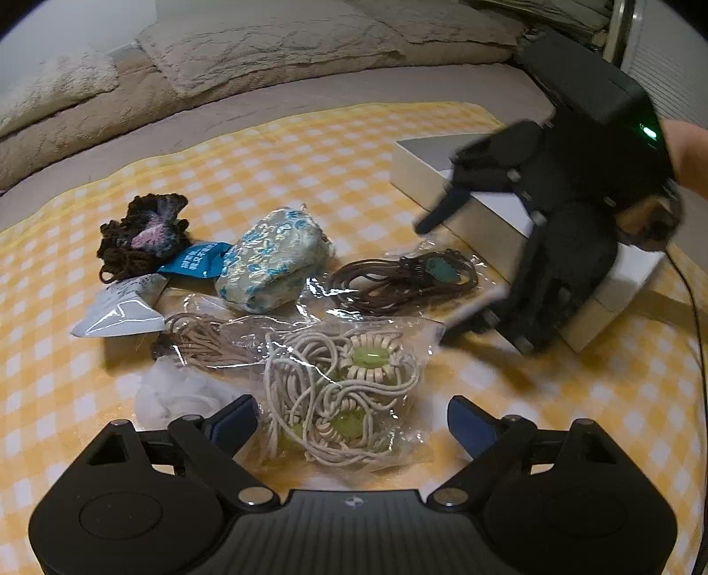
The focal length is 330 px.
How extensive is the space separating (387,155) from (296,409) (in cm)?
36.2

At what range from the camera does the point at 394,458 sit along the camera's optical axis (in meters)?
0.162

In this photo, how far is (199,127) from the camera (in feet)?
1.518

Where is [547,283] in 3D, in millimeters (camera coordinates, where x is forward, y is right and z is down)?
(149, 99, -20)

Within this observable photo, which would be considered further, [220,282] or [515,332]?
[220,282]

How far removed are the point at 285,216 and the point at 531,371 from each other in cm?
20.7

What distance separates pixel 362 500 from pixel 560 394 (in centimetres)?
19.8

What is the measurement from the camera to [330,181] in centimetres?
34.6

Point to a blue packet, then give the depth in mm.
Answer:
(199, 261), 234 mm

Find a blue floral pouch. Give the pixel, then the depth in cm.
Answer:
(275, 256), 21.1 cm

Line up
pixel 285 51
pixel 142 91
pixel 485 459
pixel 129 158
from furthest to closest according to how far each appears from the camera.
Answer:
pixel 285 51 → pixel 142 91 → pixel 129 158 → pixel 485 459

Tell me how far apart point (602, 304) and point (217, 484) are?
242mm

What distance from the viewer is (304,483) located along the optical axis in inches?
6.12

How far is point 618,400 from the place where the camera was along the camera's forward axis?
0.193 meters

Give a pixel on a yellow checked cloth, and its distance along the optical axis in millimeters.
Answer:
(309, 155), 384 millimeters

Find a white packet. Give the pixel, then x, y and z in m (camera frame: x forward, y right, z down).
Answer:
(124, 304), at (0.179, -0.151, -0.012)

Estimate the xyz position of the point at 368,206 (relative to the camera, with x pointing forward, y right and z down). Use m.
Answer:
(0.319, 0.014, -0.117)

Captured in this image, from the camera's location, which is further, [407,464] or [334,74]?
[334,74]

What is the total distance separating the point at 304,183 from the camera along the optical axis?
1.125 feet

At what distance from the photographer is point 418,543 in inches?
1.88

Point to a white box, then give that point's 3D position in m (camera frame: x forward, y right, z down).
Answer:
(486, 212), at (0.244, 0.108, -0.090)

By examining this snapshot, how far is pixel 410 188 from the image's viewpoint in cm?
31.9
